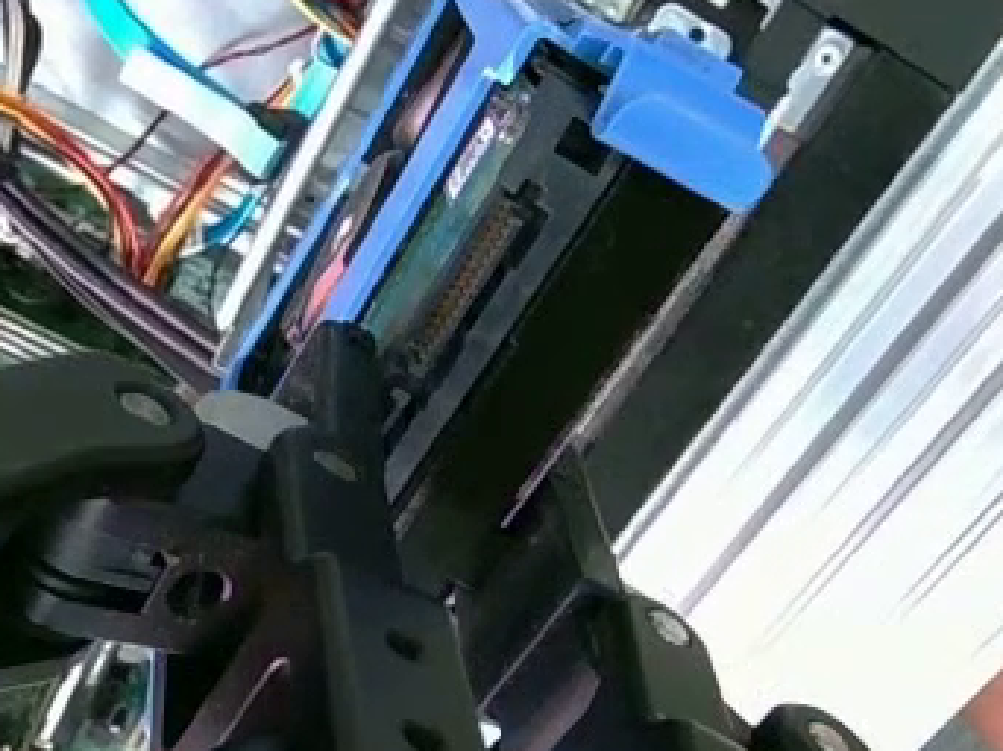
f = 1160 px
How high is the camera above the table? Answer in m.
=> It's 0.408 m up.
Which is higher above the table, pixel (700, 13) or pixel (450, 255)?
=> It's pixel (450, 255).
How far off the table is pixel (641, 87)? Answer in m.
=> It's 0.278 m up.
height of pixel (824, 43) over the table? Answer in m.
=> Its height is 0.169 m.
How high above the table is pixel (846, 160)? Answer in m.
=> It's 0.175 m up.
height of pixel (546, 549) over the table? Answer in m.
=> Its height is 0.287 m.
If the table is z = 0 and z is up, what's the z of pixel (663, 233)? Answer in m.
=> It's 0.277 m up.
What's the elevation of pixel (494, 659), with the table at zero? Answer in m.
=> It's 0.294 m up.
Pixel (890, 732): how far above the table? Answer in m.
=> It's 0.000 m up.
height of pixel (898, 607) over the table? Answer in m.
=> Its height is 0.000 m.
